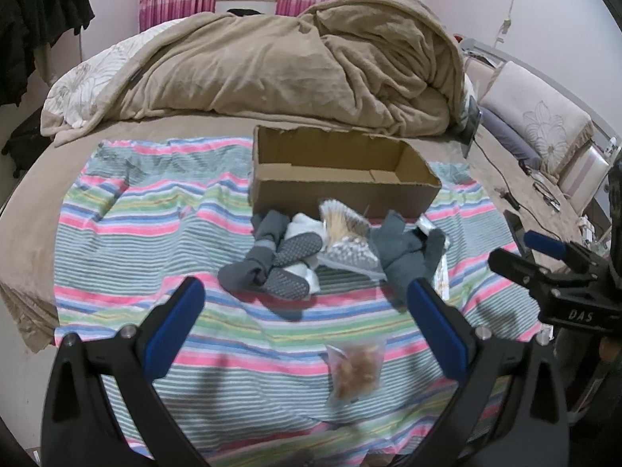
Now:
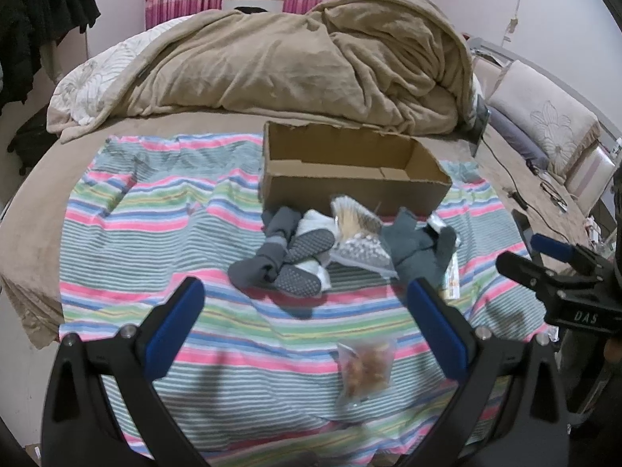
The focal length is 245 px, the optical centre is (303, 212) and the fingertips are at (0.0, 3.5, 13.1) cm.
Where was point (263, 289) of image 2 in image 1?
[253, 292]
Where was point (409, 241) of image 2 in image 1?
[397, 243]
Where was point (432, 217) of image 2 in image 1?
[421, 219]
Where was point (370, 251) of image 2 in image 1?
[358, 254]
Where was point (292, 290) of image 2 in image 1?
[281, 293]
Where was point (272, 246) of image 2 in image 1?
[261, 250]
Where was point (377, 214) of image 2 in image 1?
[365, 217]
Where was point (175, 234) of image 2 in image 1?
[167, 238]
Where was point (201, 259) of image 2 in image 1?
[192, 263]
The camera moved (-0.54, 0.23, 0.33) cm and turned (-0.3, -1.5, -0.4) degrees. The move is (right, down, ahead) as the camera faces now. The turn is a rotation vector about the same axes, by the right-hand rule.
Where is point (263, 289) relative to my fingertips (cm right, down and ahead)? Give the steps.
Match in image 1: (253, 292)
Lens distortion: small
Without the rotation = (253, 292) rotated by (0.3, 1.5, 0.4) degrees = (259, 290)
Parallax in x = 259 - 263 = -4 px, too small to triangulate
Depth ≈ 24.5 cm
Right of the camera ≈ -4.2 cm
Down from the camera ≈ 8.1 cm
From the fingertips = (right, down, depth) - fingertips = (-4.2, 8.1, 24.5) - (0.0, 3.5, 13.1) = (-4.2, 4.6, 11.4) cm
Between the fingers? no
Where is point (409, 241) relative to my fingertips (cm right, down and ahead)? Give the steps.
Match in image 1: (397, 243)
Lens distortion: small
Without the rotation = (397, 243) rotated by (0.3, 1.5, 0.4) degrees = (404, 243)
Parallax in x = 404 - 409 = -5 px, too small to triangulate
Depth ≈ 26.1 cm
Right of the camera ≈ 12.2 cm
Down from the camera ≈ 3.3 cm
From the fingertips = (right, down, depth) - fingertips = (12.2, 3.3, 26.1) - (0.0, 3.5, 13.1) = (12.2, -0.2, 13.0) cm
Between the fingers? no
